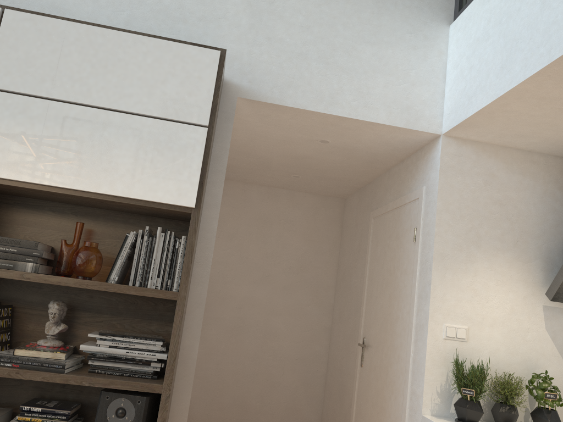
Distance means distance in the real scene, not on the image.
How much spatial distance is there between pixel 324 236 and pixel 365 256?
0.87m

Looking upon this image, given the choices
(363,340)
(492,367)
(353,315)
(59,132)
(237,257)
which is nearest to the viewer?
(59,132)

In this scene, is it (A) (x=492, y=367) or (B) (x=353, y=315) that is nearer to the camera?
(A) (x=492, y=367)

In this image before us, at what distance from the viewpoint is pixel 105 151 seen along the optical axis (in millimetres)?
2180

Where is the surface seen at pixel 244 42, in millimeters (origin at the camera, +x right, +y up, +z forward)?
(-209, 950, 2740)

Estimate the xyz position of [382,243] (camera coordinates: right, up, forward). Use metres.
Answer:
(0.73, -0.23, 3.54)

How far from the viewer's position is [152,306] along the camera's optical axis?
7.94 ft

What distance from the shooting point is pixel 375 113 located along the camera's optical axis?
2794 millimetres

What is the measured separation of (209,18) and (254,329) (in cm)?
276

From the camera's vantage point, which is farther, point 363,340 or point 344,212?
point 344,212

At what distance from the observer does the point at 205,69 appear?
232 cm

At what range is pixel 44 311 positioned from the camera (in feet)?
7.67

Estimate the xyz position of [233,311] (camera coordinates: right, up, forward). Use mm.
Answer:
(-438, -920, 4444)

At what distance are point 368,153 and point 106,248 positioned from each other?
182 centimetres

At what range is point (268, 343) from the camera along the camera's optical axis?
4.44 metres

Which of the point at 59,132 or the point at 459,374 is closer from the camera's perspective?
the point at 59,132

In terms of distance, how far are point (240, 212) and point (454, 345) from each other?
2469 mm

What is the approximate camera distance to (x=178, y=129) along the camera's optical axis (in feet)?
7.38

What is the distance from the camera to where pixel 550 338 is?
8.97 feet

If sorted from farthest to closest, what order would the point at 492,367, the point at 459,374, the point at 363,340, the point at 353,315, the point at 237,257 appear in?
the point at 237,257, the point at 353,315, the point at 363,340, the point at 492,367, the point at 459,374

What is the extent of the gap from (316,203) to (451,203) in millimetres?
2054

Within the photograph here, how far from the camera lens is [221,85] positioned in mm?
2432

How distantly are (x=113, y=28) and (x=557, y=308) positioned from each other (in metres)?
2.79
